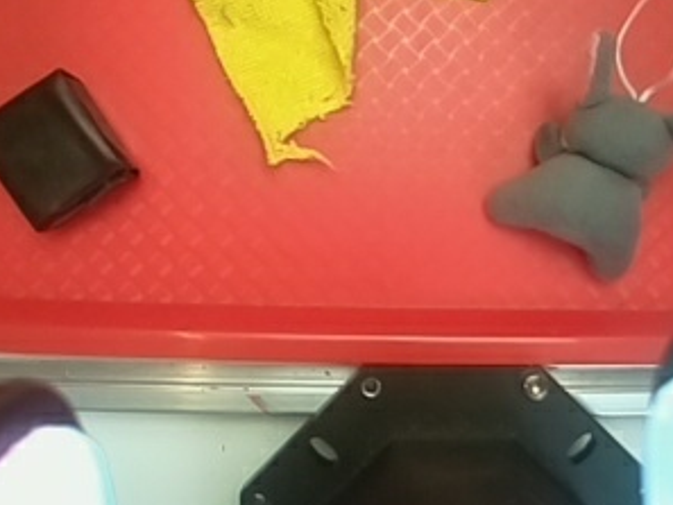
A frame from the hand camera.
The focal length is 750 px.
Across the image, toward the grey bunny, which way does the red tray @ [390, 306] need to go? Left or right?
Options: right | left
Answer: right
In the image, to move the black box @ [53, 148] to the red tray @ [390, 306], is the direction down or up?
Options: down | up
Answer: down
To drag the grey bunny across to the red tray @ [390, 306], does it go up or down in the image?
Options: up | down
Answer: down
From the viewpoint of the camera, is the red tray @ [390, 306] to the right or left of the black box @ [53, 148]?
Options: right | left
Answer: right
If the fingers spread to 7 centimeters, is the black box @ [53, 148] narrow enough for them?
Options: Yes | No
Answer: Yes
